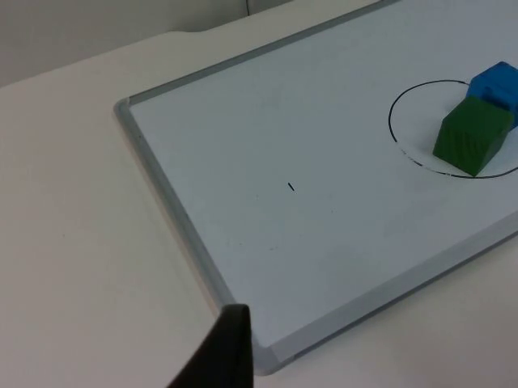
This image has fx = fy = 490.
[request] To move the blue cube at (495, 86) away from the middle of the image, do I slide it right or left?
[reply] Right
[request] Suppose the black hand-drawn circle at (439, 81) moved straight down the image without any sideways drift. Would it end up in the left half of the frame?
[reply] No
